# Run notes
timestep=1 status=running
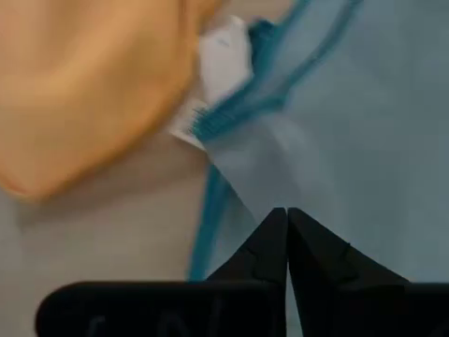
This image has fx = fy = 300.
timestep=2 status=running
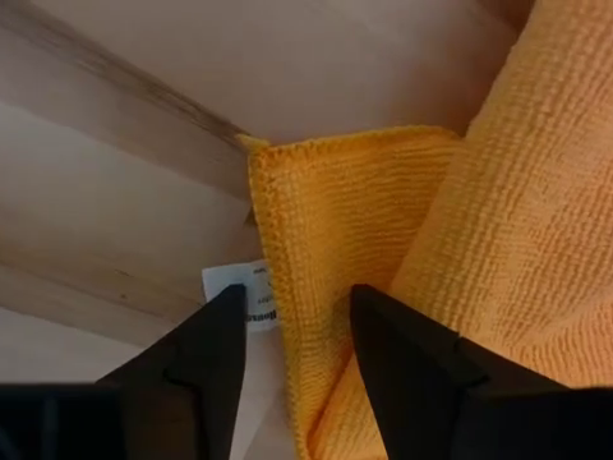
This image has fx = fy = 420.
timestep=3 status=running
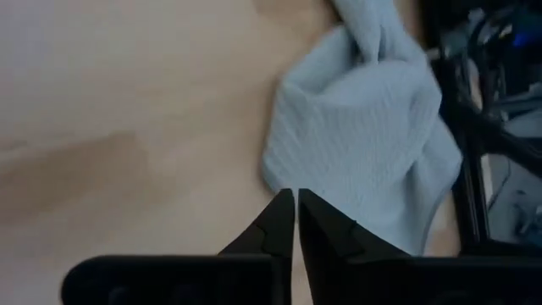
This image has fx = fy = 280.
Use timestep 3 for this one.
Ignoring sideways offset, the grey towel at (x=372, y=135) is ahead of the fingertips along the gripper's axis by 0.138 m.
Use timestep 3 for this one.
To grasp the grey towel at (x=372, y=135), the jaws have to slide right.
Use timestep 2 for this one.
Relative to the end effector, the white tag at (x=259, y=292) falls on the left.
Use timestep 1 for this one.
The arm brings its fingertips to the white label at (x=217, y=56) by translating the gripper 0.035 m left, 0.058 m up and 0.084 m forward.
